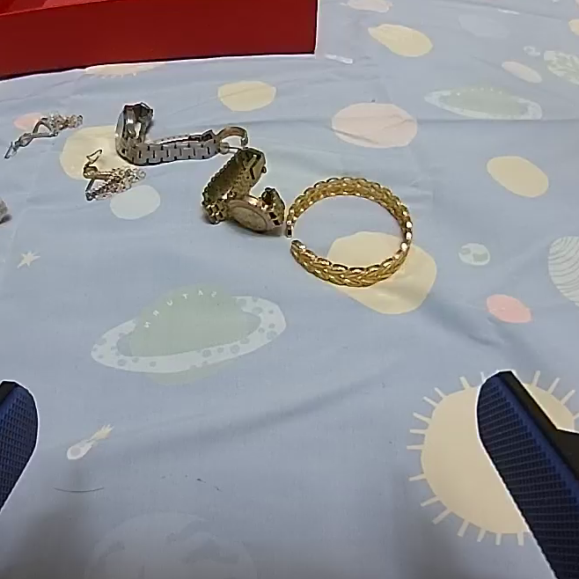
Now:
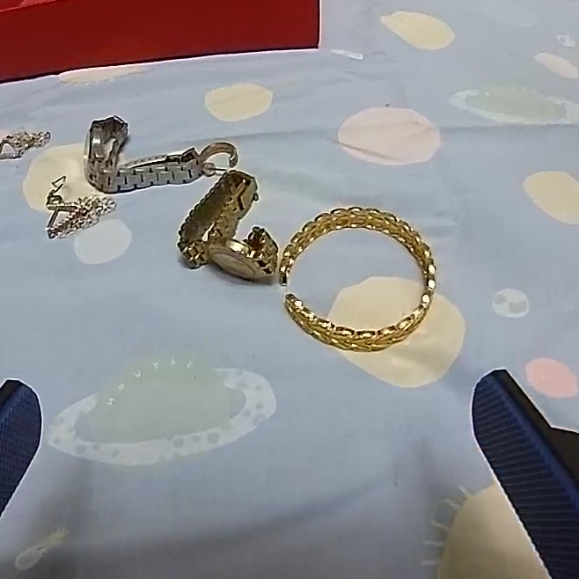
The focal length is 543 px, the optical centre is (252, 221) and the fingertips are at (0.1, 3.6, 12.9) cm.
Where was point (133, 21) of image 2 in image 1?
[149, 25]
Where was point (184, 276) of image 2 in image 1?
[206, 229]
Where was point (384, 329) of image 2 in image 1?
[372, 267]
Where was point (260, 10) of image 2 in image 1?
[262, 19]
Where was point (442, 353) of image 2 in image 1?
[418, 289]
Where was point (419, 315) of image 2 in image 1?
[399, 258]
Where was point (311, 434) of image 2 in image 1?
[315, 347]
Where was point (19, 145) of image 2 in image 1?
[54, 126]
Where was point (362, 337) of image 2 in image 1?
[354, 273]
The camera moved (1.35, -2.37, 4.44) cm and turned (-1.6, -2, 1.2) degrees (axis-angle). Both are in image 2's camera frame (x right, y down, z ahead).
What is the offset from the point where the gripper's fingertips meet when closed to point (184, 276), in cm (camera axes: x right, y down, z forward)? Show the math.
In image 1: (206, 229)
Lens distortion: small
Corrected for the turn = (206, 229) rotated by (1.6, 2, -1.2) degrees = (225, 215)
Shift in y = 215 − 276 = -61 px
Pixels from centre = 215 − 221 = -6 px
Depth = (focal length × move down − pixels from centre × move ahead) ÷ shift = (543 × (-2.37) − (-6) × 4.44) ÷ (-61) = (-1286.91 − (-26.64)) ÷ (-61) = -1260.27 ÷ (-61) = 20.7 cm
Right of the camera = (x − centre x) × depth ÷ focal length = (184 − 252) × 20.7 ÷ 543 = -2.6 cm
Down from the camera = (y − centre y) × depth ÷ focal length = (276 − 221) × 20.7 ÷ 543 = 2.1 cm
From the fingertips = (right, down, depth) − fingertips = (-2.6, 2.1, 20.7) − (0.1, 3.6, 12.9) = (-2.7, -1.5, 7.8) cm
Between the fingers? no
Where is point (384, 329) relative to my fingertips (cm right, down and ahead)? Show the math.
In image 1: (372, 267)
Lens distortion: small
Corrected for the turn = (372, 267) rotated by (1.6, 2, -1.2) degrees = (393, 249)
Shift in y = 249 − 329 = -80 px
Pixels from centre = 249 − 221 = 28 px
Depth = (focal length × move down − pixels from centre × move ahead) ÷ shift = (543 × (-2.37) − 28 × 4.44) ÷ (-80) = (-1286.91 − 124.32) ÷ (-80) = -1411.23 ÷ (-80) = 17.6 cm
Right of the camera ≈ 4.5 cm
Down from the camera ≈ 3.6 cm
From the fingertips = (right, down, depth) − fingertips = (4.5, 3.6, 17.6) − (0.1, 3.6, 12.9) = (4.4, 0.0, 4.7) cm
Between the fingers? no
